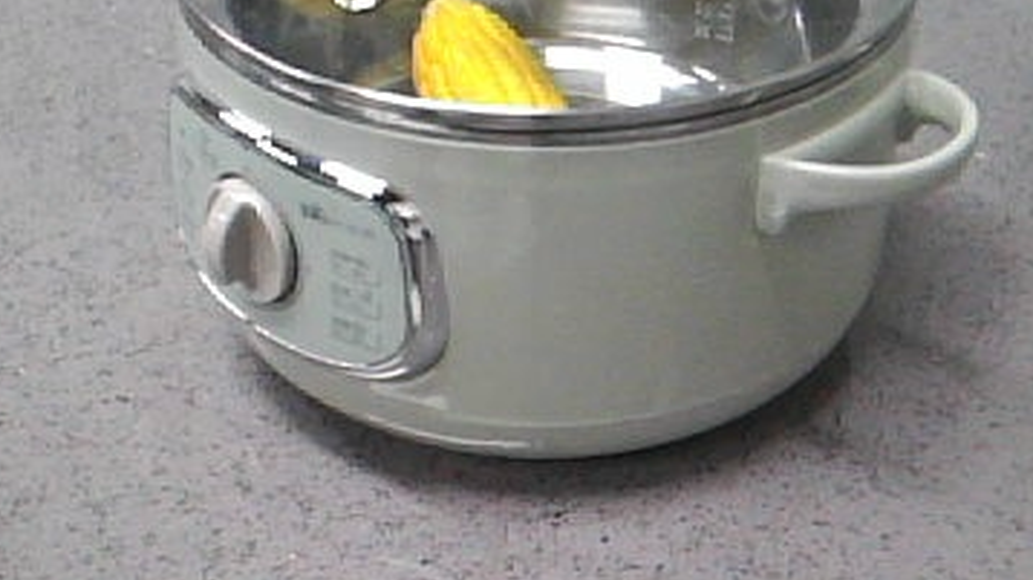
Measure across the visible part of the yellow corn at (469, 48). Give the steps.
Actual size ~ 4.8 cm
Edge pixels: (413, 42), (539, 56)
Size in the image = sqrt((539 - 413)**2 + (56 - 42)**2) = 127 px
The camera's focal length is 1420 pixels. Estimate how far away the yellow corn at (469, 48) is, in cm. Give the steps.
Depth = focal length * actual size / size in the image = 1420 * 4.8 / 127 = 53.7 cm
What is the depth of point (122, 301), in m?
0.54
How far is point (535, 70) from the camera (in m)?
0.49
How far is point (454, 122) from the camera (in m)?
0.38
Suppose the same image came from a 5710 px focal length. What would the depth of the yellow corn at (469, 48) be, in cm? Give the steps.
Depth = focal length * actual size / size in the image = 5710 * 4.8 / 127 = 215.8 cm
